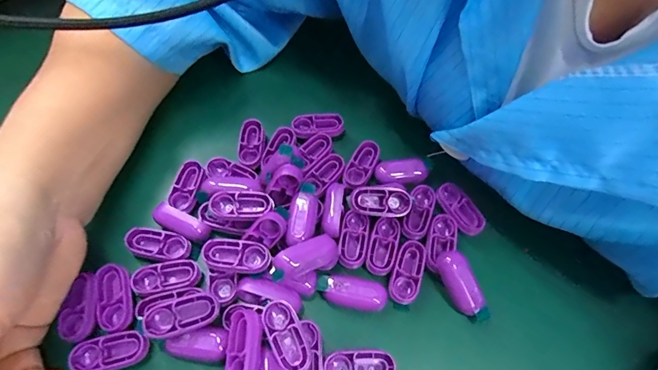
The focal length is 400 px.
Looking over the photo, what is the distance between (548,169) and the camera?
6.78 inches

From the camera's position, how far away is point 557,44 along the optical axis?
0.176 metres

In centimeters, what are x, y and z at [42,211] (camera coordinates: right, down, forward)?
(-12.3, 1.1, 17.0)

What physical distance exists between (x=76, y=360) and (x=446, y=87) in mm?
224

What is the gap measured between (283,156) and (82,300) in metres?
0.125

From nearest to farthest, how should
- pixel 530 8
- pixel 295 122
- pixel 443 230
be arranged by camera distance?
1. pixel 530 8
2. pixel 443 230
3. pixel 295 122

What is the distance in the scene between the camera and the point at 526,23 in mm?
175

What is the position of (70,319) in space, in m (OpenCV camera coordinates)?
(-0.125, 0.065, 0.193)

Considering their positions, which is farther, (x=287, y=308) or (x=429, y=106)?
(x=429, y=106)

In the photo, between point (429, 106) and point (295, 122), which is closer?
point (429, 106)

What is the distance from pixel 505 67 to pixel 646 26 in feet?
0.170

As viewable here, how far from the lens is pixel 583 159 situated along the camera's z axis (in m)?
0.162

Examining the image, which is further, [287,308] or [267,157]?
[267,157]

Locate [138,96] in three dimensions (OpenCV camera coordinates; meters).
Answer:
(-0.110, -0.051, 0.230)

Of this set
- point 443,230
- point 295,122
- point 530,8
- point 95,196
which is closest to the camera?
point 530,8

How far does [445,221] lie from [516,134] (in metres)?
0.074

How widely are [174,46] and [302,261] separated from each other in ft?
0.486

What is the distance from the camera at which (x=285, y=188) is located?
0.732 feet

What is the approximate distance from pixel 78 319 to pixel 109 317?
0.045 ft

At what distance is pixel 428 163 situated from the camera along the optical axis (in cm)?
24.4

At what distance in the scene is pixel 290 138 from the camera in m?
0.255

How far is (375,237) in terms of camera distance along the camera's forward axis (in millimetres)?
220

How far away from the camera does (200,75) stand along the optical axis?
0.278 meters
